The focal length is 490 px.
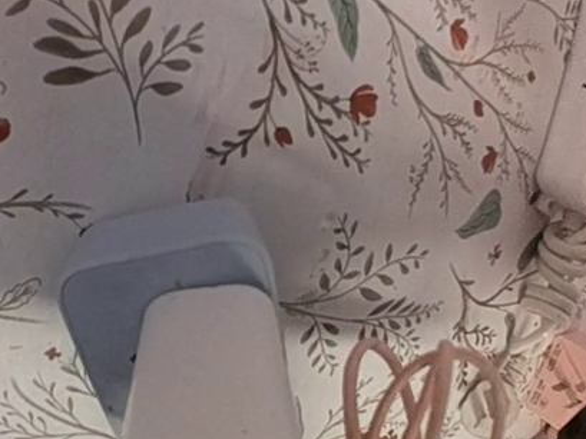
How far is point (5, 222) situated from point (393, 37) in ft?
0.41

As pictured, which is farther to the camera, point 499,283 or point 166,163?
point 499,283

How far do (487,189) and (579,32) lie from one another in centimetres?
10.5

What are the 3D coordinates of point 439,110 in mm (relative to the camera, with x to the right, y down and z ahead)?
(53, -39, 168)

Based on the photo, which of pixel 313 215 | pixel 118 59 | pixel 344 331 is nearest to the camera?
pixel 118 59

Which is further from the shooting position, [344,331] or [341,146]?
[344,331]

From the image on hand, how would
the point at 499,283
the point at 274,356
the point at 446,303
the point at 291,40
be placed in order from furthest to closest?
the point at 499,283 > the point at 446,303 > the point at 291,40 > the point at 274,356

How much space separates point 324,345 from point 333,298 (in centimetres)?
1.9

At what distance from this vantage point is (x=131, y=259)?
0.09 m

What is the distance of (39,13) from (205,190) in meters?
0.06

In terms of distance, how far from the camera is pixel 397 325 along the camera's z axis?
7.49 inches

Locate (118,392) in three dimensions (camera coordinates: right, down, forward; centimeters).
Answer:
(-3.6, 3.6, 9.3)

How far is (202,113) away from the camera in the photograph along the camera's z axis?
11.8 cm

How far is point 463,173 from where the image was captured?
7.33 inches

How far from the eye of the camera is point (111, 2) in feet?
0.32

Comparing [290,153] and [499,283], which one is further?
[499,283]

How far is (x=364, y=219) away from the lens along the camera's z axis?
6.34 inches

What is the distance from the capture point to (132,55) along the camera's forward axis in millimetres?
104

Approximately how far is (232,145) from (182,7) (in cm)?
3.8

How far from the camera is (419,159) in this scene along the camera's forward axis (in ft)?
0.55

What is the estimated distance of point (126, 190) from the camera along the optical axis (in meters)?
0.11

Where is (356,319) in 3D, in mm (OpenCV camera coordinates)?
(23, 36, 174)
